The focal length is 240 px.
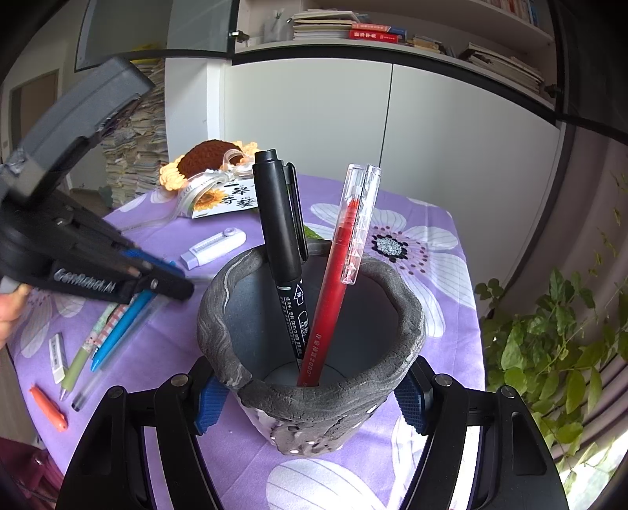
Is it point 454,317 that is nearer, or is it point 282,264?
point 282,264

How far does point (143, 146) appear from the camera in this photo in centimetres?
89.0

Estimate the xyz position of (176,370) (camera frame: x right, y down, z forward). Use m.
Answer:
(-0.098, 0.074, 0.145)

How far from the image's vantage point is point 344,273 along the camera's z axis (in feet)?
0.30

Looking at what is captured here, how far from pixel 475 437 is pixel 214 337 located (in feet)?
0.58

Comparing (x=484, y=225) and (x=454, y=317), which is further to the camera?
(x=484, y=225)

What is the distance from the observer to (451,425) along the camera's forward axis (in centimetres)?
5.0

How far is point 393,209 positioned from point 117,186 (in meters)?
1.67

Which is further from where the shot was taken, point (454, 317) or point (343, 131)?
point (343, 131)

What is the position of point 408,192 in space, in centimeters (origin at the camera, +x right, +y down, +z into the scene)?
(27.8, -21.7, 63.2)

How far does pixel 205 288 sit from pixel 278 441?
0.17 meters

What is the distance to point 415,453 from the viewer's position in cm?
10.8

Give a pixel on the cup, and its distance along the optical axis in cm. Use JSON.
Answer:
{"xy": [307, 405], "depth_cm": 5.7}

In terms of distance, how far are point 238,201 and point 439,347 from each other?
286mm

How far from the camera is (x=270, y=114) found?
0.62 m

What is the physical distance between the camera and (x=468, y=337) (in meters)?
0.18

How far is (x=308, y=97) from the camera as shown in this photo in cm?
56.2

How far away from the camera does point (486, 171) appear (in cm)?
50.1
